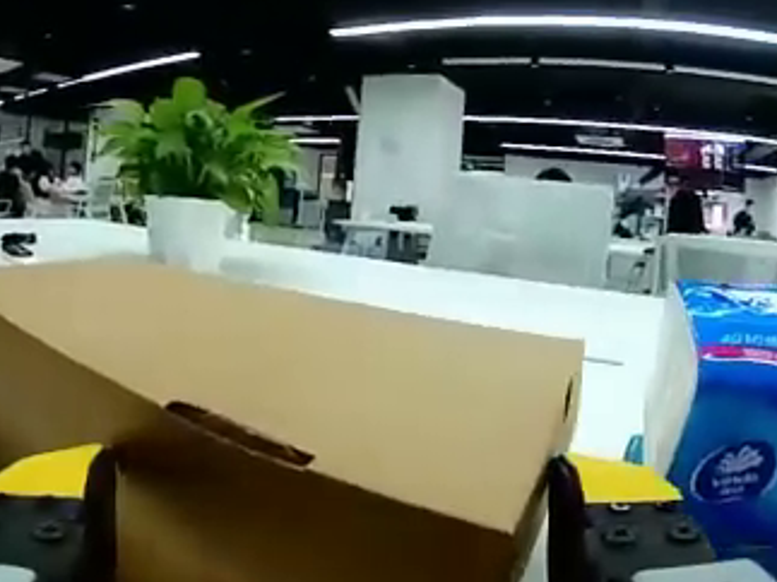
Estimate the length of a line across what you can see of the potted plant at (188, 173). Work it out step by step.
Physical size ≈ 28.1 cm
Opposite edges: (137, 196), (280, 132)
Apparent size = sqrt((280 - 137)^2 + (196 - 132)^2) = 157 px
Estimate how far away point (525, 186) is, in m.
1.206
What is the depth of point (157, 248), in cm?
88.2
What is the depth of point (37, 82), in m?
4.919
